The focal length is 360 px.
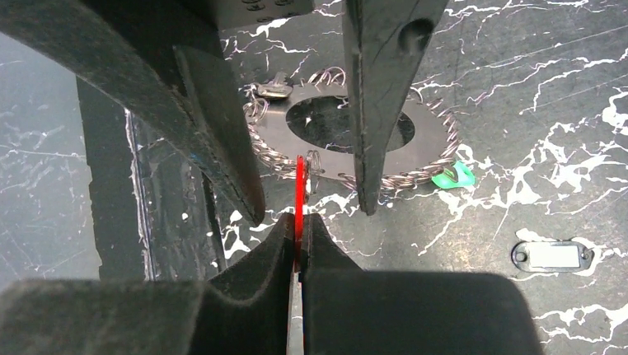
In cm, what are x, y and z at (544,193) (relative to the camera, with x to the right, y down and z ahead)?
(16.7, 1.1, 25.5)

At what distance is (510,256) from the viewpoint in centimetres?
25.5

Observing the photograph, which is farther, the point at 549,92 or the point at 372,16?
the point at 549,92

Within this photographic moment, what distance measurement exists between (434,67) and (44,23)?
0.888ft

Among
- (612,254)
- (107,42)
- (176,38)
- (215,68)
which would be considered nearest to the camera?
(107,42)

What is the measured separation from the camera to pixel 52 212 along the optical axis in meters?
0.355

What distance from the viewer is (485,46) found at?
27.8 cm

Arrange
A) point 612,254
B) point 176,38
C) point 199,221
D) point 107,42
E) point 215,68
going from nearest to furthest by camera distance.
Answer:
point 107,42 < point 176,38 < point 215,68 < point 612,254 < point 199,221

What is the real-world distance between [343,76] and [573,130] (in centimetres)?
17.8

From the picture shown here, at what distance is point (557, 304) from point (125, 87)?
0.289 metres

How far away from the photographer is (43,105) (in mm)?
376

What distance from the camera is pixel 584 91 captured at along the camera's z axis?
25.7 cm

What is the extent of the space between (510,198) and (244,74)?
0.799 ft

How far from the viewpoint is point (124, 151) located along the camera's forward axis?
34.3cm

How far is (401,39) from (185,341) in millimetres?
74

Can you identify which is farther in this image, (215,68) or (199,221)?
(199,221)

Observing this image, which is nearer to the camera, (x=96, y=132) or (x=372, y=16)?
(x=372, y=16)

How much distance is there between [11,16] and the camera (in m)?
0.063

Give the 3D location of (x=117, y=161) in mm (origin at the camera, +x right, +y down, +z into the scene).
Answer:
(-188, -16, 343)

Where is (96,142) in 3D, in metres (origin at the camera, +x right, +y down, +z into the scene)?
(-0.215, -0.034, 0.352)

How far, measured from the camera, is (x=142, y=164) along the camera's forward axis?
338 mm

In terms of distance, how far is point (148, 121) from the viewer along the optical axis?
97mm

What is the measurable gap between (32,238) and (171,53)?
0.376m
